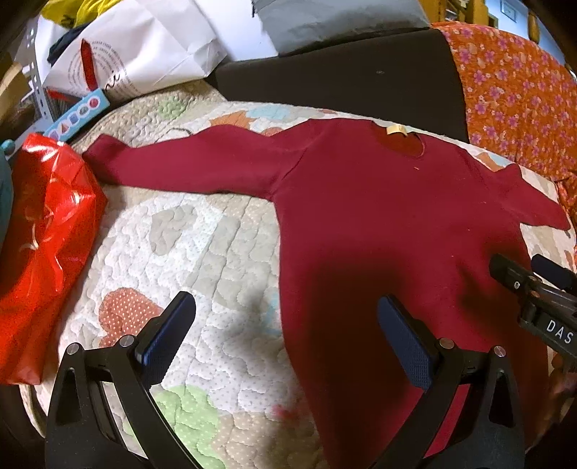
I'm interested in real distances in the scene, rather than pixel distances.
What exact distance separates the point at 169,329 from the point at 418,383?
0.103m

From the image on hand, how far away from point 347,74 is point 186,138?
0.340 m

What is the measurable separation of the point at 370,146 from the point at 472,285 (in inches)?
8.99

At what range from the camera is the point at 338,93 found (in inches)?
15.50

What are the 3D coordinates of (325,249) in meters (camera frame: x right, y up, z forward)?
(0.035, -0.012, 0.196)

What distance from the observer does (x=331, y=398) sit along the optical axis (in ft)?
0.409

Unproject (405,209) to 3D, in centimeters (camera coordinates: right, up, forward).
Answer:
(13.4, 2.9, 22.1)

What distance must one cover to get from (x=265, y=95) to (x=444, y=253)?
476 millimetres

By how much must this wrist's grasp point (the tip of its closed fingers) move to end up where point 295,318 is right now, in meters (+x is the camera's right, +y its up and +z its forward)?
(0.008, -0.028, 0.032)

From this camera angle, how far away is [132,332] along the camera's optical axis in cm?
15.4

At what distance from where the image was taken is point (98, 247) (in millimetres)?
202

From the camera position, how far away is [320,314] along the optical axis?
16.2 centimetres

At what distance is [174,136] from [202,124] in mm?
59

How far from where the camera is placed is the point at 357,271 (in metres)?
0.183

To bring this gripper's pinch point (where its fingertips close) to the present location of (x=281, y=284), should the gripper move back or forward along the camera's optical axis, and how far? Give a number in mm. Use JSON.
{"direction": "forward", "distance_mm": 51}

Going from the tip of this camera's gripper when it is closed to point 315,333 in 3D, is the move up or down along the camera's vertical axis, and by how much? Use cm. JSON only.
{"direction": "down", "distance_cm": 3.8}

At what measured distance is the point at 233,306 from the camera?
0.590ft

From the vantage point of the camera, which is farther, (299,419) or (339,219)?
(339,219)

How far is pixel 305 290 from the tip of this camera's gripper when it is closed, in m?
0.047

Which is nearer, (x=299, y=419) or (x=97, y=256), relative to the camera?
(x=299, y=419)

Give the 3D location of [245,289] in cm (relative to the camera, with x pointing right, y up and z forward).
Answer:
(-3.6, -4.7, 19.0)

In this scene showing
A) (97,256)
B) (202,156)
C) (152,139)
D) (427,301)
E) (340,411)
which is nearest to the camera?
(340,411)

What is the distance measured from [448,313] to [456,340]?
2.7 cm

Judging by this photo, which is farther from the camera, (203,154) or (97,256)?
(203,154)

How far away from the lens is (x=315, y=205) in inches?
8.74

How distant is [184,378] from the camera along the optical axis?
0.136m

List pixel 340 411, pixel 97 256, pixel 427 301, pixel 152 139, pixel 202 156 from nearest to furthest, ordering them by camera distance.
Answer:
pixel 340 411, pixel 427 301, pixel 97 256, pixel 202 156, pixel 152 139
